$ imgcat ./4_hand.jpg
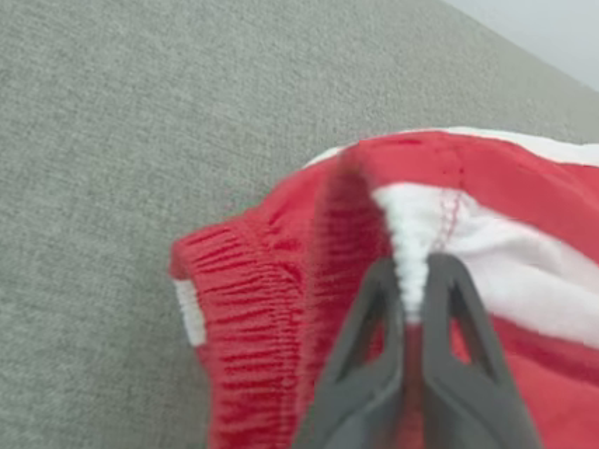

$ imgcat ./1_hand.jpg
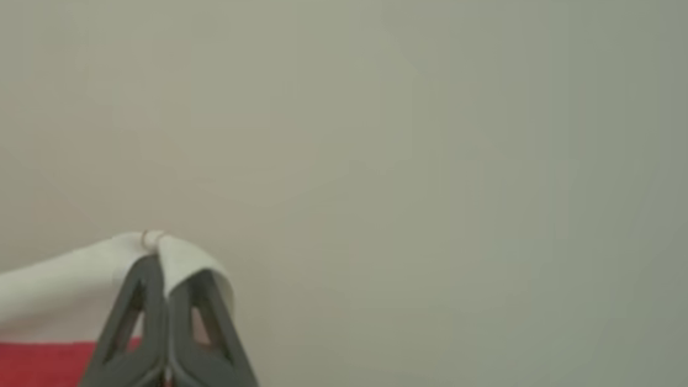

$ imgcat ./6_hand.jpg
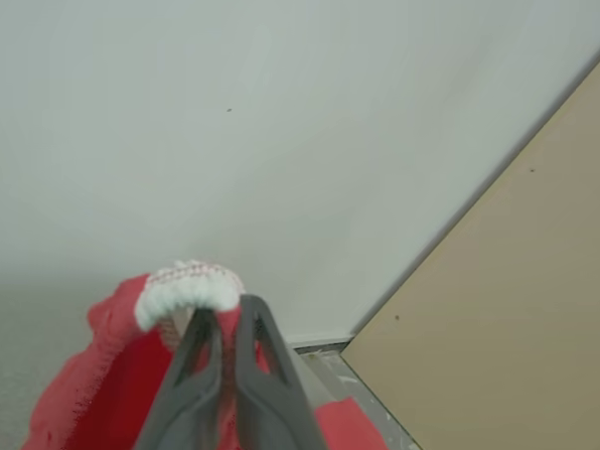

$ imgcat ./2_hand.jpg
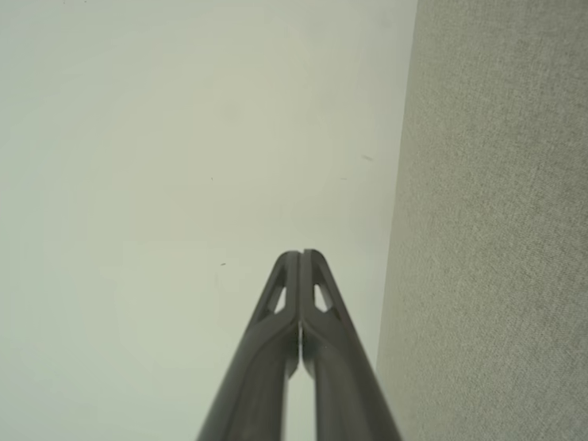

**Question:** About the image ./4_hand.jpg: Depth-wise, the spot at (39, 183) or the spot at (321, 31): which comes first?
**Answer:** In the comparison between the spot at (39, 183) and the spot at (321, 31), the closer to the camera is the spot at (39, 183).

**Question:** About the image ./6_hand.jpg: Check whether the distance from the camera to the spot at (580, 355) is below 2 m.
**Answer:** yes

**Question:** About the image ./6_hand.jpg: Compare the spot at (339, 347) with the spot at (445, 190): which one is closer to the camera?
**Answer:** Measured from the camera, the closer of the spot at (339, 347) and the spot at (445, 190) is the spot at (445, 190).

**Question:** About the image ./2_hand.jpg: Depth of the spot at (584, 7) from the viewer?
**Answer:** Measured from the camera, the spot at (584, 7) is 0.155 m away.

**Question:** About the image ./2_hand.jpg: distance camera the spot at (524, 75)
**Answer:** From the look of it, the spot at (524, 75) is 0.193 m from the camera.

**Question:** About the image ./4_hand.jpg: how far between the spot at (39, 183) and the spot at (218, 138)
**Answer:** The straight-line distance between the spot at (39, 183) and the spot at (218, 138) is 0.059 m.

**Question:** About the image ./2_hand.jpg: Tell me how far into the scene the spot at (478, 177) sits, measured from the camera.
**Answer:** The spot at (478, 177) lies at roughly 0.238 m from the camera.

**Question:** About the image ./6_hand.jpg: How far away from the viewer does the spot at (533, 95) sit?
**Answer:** The spot at (533, 95) has a depth from the camera of 1.148 m.

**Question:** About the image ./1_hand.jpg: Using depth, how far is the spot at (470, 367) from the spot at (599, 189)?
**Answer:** In the real scene, the spot at (470, 367) and the spot at (599, 189) are separated by 0.124 m, point to point.

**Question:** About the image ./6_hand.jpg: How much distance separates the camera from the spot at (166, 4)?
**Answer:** The image puts the spot at (166, 4) at a depth of 0.522 m.

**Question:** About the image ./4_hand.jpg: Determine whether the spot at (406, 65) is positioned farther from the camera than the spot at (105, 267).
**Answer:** yes

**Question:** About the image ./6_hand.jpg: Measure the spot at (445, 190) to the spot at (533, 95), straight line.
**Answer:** From the spot at (445, 190) to the spot at (533, 95) it is 0.255 m.

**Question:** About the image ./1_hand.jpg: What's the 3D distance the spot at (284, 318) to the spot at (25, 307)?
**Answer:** distance from the spot at (284, 318) to the spot at (25, 307) is roughly 0.247 m

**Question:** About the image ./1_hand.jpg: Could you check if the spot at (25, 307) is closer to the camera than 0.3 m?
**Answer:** yes

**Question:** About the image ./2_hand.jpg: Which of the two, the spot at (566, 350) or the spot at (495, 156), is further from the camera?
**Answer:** Comparing the spot at (566, 350) with the spot at (495, 156), the object at greater depth is the spot at (495, 156).

